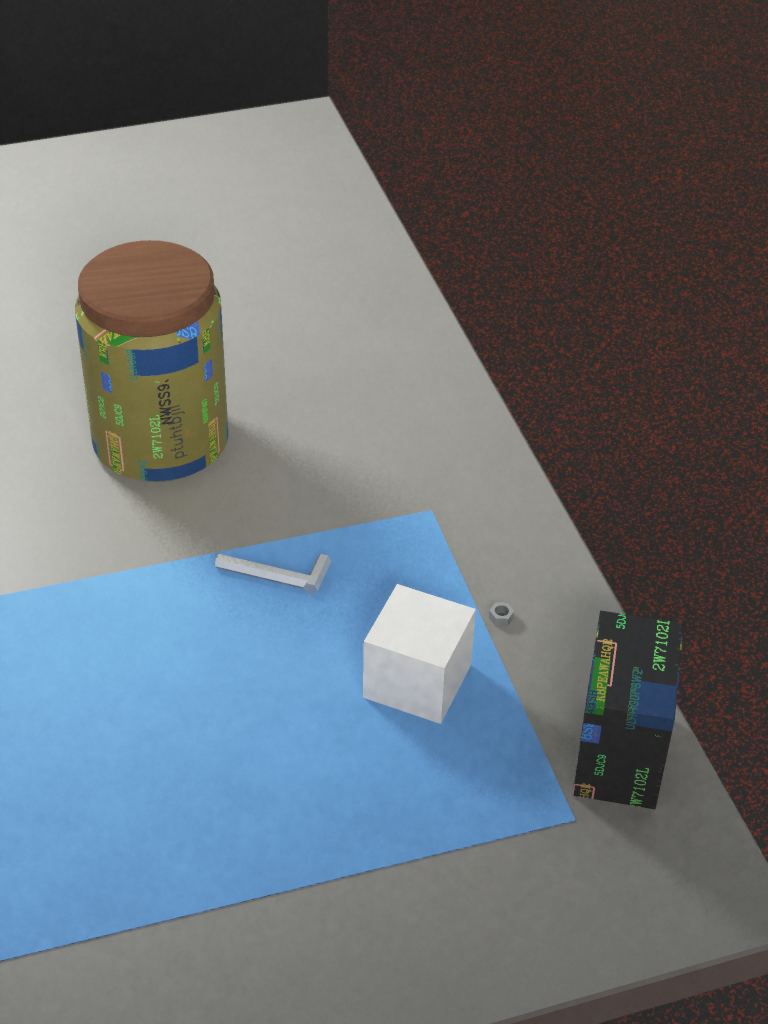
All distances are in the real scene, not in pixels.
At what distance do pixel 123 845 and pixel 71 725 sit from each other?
8.8 cm

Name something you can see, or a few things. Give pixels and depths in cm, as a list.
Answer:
- jar (152, 360): 102.8 cm
- nut (501, 609): 102.6 cm

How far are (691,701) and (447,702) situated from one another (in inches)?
35.80

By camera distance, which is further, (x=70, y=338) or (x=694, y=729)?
(x=694, y=729)

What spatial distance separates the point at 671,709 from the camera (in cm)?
87.7

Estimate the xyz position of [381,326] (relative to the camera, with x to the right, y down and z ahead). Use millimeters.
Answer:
(-2, -131, 1225)

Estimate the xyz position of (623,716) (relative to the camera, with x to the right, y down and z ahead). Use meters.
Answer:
(0.122, 0.104, 0.879)

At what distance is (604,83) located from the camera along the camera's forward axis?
273.5cm

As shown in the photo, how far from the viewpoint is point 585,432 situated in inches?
83.83

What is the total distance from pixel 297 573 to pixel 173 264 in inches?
7.98

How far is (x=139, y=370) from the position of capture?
103.3cm

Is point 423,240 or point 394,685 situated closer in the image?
point 394,685

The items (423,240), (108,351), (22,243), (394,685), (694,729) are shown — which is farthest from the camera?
(423,240)

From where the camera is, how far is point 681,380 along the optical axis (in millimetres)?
2206

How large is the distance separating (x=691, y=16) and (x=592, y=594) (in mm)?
2092

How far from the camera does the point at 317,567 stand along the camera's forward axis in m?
1.040

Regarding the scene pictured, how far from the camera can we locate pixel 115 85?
2474 millimetres

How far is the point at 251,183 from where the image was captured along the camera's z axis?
4.437ft
